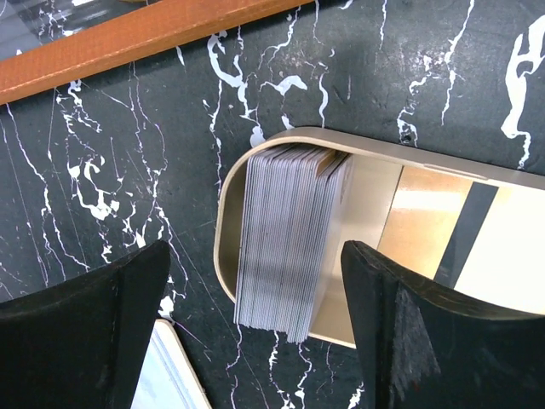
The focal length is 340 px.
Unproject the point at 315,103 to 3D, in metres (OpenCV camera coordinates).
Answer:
(0.022, -0.054, 0.174)

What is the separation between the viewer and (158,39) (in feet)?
0.495

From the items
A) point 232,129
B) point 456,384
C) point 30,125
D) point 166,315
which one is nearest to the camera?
point 456,384

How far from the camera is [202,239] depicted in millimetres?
219

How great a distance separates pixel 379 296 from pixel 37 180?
237mm

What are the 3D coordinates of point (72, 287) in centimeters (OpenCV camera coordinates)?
(-5.2, 2.1, 8.7)

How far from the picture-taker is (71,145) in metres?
0.213

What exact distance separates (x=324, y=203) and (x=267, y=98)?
77 millimetres

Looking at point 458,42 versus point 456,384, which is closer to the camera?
point 456,384

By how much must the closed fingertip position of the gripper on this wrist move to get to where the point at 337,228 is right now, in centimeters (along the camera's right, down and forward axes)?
(4.1, -0.6, 1.9)

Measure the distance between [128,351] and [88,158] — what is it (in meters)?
0.155

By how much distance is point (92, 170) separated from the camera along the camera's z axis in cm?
21.7

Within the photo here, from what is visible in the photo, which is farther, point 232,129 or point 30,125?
point 30,125

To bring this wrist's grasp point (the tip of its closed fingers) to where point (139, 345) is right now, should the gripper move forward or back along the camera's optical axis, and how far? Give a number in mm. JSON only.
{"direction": "back", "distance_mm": 39}

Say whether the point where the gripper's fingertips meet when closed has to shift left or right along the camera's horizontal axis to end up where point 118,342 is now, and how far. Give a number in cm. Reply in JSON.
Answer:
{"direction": "left", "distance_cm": 3.6}

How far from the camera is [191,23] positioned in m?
0.146

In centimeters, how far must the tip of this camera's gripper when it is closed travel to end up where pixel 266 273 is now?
1.3

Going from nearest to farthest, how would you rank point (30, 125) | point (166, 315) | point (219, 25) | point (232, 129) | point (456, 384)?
point (456, 384) < point (219, 25) < point (232, 129) < point (30, 125) < point (166, 315)

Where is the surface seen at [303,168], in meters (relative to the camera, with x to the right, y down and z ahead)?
(0.012, -0.015, 0.129)

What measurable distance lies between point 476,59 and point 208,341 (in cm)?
24.2

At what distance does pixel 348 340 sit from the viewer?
0.173m

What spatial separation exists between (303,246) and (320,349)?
0.415 feet

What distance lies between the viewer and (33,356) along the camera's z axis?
0.060 metres

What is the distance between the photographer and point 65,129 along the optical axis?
0.209m

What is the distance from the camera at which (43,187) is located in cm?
23.0

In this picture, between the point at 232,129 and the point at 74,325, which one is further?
the point at 232,129

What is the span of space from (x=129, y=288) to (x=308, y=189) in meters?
0.072
